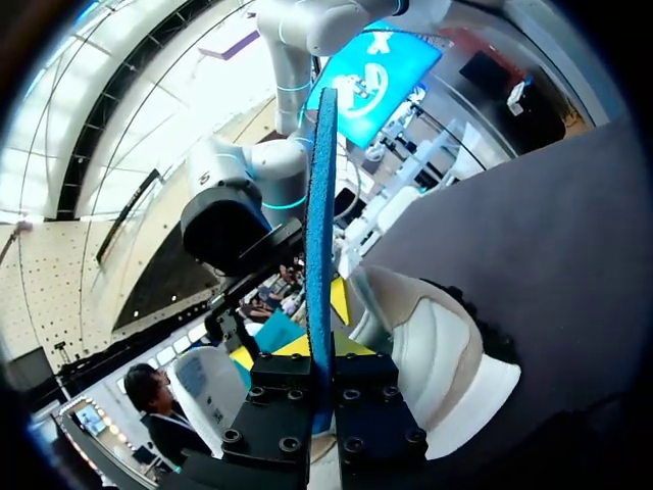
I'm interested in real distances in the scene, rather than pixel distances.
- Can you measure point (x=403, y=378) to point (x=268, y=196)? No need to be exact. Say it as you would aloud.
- thirteen inches
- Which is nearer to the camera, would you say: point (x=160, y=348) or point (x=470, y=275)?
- point (x=470, y=275)
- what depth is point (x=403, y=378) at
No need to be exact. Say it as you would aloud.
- three inches
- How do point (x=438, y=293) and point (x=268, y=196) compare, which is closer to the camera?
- point (x=438, y=293)
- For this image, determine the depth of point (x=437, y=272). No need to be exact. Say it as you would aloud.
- eleven inches
